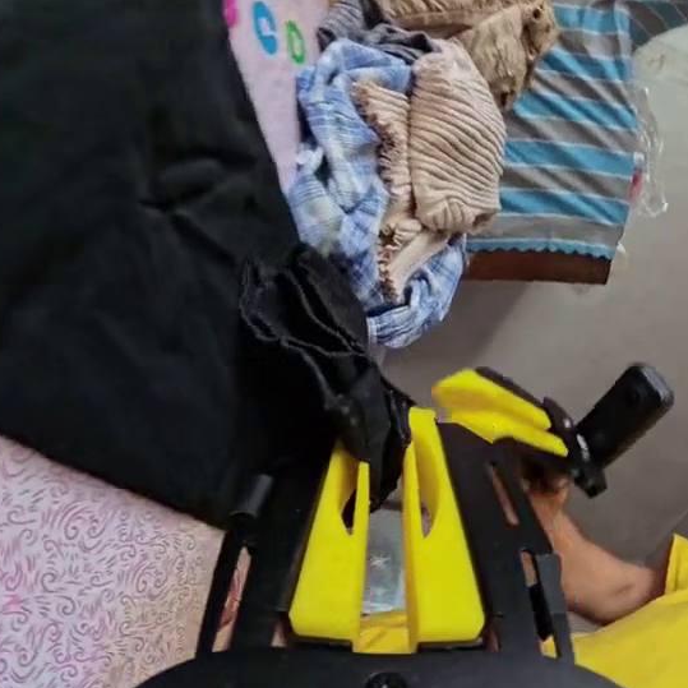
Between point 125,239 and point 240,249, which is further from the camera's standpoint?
point 240,249

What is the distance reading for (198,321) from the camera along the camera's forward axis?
5.39 inches

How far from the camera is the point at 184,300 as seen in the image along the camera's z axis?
12.9cm

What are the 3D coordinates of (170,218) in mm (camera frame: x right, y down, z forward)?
(-63, -48, 123)

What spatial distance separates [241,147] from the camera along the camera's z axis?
0.158 meters

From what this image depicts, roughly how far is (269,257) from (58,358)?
12.8 cm

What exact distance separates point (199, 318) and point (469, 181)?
369 millimetres

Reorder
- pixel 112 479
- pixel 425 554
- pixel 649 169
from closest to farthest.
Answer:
pixel 425 554 → pixel 112 479 → pixel 649 169

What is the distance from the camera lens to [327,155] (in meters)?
0.261

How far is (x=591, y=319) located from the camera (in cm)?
121.3

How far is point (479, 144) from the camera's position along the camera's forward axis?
1.231ft

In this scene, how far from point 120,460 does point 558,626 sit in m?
0.128

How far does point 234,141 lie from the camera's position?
0.152 metres

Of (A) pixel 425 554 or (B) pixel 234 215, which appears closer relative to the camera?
(A) pixel 425 554

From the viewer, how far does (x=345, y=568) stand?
0.215ft

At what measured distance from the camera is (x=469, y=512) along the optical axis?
2.98 inches

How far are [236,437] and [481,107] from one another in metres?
0.439

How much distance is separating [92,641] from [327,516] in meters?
0.087

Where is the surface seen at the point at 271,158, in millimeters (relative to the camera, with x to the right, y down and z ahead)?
(-41, -105, 191)

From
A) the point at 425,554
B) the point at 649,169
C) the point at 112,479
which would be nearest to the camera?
the point at 425,554

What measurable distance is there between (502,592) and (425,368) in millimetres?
1502

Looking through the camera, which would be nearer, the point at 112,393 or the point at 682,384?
the point at 112,393

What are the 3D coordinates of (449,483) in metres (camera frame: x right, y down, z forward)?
(0.028, 0.036, 0.086)
